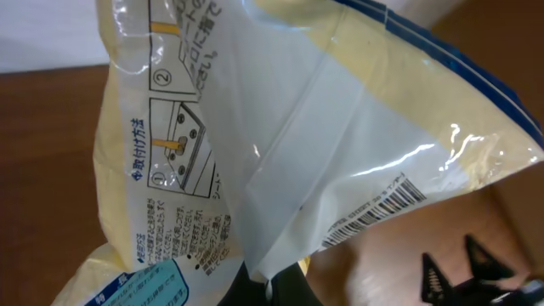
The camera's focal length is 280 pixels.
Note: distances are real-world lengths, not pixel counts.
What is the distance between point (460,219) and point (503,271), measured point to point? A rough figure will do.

about 34 cm

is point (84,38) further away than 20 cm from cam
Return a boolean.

true

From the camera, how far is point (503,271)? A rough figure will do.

about 44 cm

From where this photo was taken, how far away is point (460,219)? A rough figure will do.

about 75 cm

